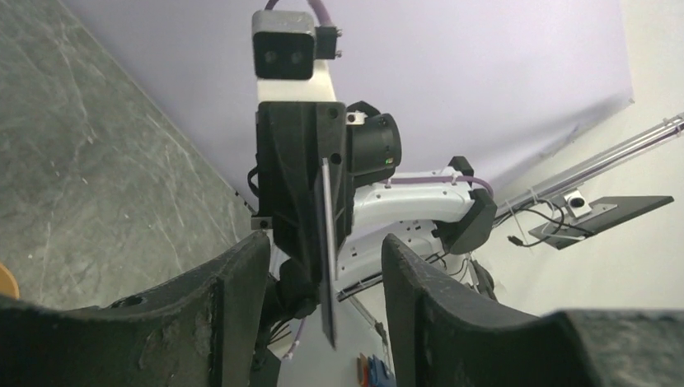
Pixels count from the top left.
At what distance from the camera does point (586, 193) appear in m? Round it. Tell me briefly.
It's roughly 0.98 metres from the lens.
At what distance from the camera does point (340, 85) appear in m? Round it. Tell me briefly.
It's roughly 0.72 metres from the lens.
At what distance from the camera does point (461, 56) appear in m? Round it. Tell me briefly.
It's roughly 0.72 metres from the lens.
At what distance from the camera does point (404, 303) appear in m? Round it. Tell me briefly.
It's roughly 0.10 metres from the lens.
